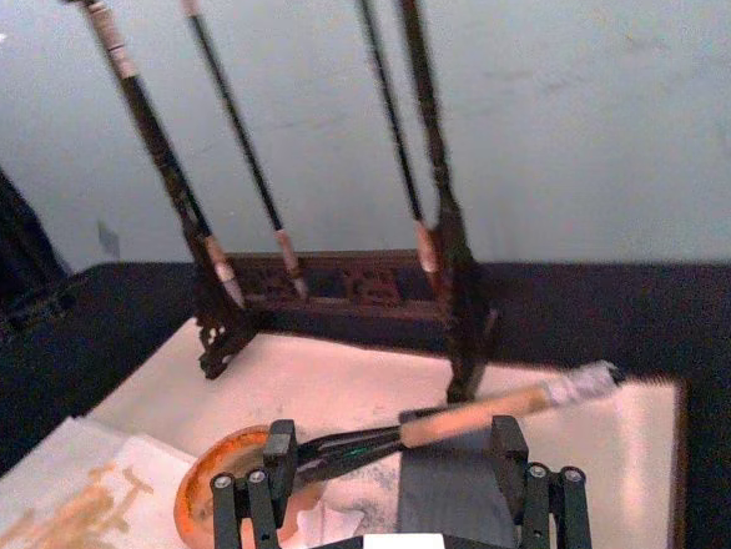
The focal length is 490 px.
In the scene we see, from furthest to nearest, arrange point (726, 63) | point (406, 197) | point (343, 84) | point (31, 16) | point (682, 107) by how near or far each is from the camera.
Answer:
point (31, 16) > point (406, 197) > point (343, 84) > point (682, 107) > point (726, 63)

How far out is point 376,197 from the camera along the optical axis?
0.547 meters

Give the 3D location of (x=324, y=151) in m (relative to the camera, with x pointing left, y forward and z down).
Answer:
(0.045, 0.544, -0.136)

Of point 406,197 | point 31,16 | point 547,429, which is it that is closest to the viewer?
point 547,429

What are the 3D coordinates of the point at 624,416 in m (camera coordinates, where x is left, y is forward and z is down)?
(-0.163, 0.305, 0.089)

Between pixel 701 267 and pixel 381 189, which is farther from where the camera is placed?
pixel 381 189

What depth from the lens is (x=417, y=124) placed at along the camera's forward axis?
47.5 cm

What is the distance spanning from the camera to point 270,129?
56.2cm

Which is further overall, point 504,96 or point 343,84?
point 343,84

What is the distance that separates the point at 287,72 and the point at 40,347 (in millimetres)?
512

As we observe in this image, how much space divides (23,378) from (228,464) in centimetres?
42.3

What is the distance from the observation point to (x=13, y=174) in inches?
35.23

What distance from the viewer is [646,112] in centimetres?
37.9

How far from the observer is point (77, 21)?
607 mm

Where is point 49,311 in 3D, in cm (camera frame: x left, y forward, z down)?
(25.4, 39.3, 3.0)

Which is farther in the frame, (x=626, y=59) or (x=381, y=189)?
(x=381, y=189)

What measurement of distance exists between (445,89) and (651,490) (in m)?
0.348

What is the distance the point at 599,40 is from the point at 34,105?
78.1 cm

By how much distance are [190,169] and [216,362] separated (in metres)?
0.305

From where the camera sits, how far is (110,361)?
57.9 cm

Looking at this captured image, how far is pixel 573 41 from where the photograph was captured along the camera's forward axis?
1.231 ft

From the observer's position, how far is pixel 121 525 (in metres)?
0.354

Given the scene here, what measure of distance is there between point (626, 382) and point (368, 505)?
18.9 cm
